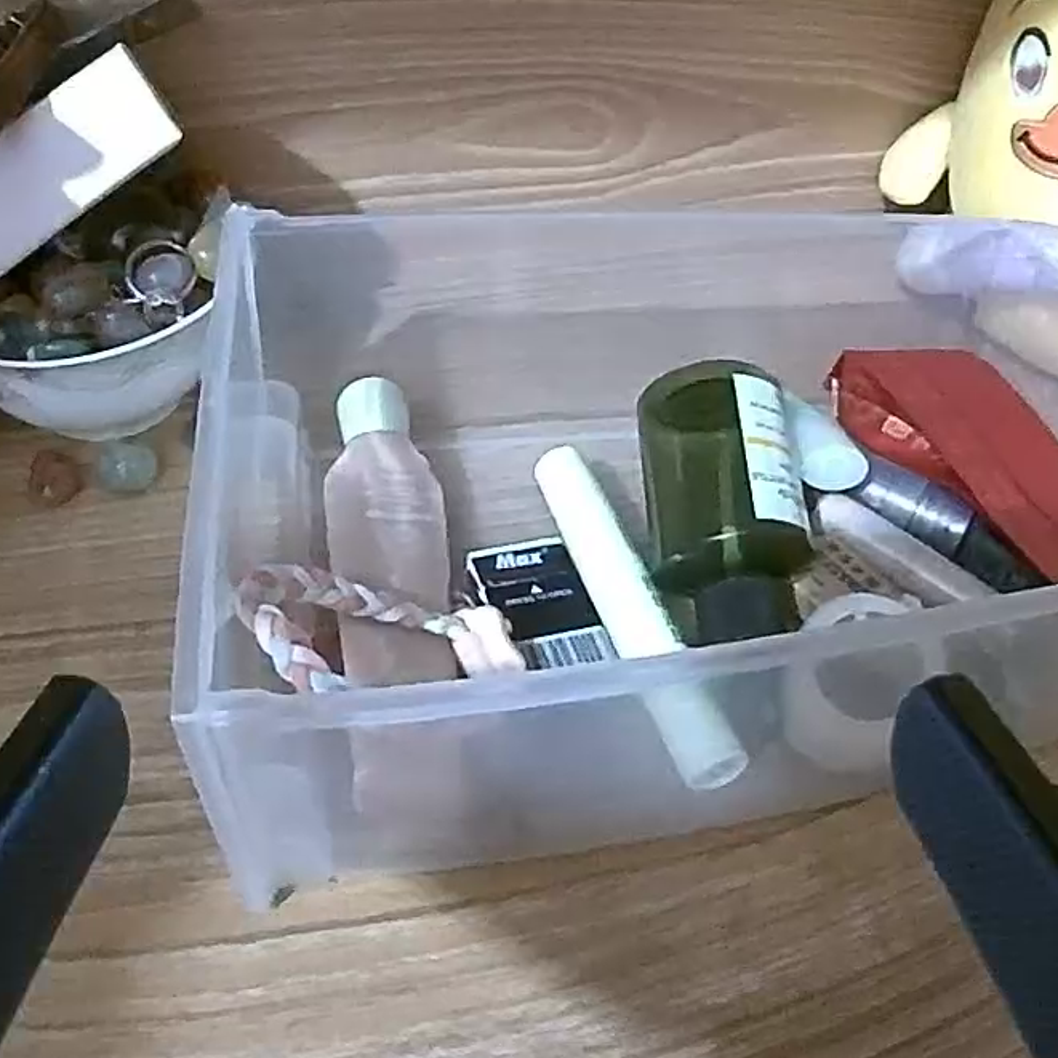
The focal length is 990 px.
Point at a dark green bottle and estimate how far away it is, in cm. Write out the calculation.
Pixel: (714, 485)
Edges: (645, 509), (805, 492)
Span in the image = √((805 - 645)² + (509 - 492)²) = 161 px
Real span ≈ 4.1 cm
Distance = focal length · real span / span in the image = 990 · 4.1 / 161 = 25.2 cm
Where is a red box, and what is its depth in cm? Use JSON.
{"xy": [986, 445], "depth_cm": 27.3}
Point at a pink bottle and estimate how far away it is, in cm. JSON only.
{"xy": [381, 493], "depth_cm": 26.4}
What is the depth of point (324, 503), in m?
0.26
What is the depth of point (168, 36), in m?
0.30
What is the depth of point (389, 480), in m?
0.27
